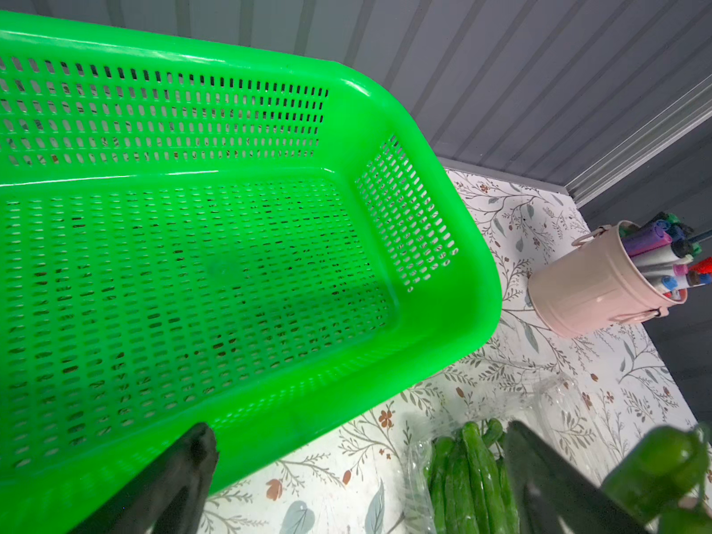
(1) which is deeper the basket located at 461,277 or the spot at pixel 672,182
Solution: spot at pixel 672,182
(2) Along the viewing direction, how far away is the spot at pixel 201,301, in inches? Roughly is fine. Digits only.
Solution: 9
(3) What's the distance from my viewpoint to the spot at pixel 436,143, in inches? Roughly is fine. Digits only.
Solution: 19
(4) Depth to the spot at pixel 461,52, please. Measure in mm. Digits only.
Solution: 358
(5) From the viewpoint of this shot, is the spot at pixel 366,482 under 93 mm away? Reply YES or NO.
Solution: NO
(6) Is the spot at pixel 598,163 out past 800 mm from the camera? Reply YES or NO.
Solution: NO
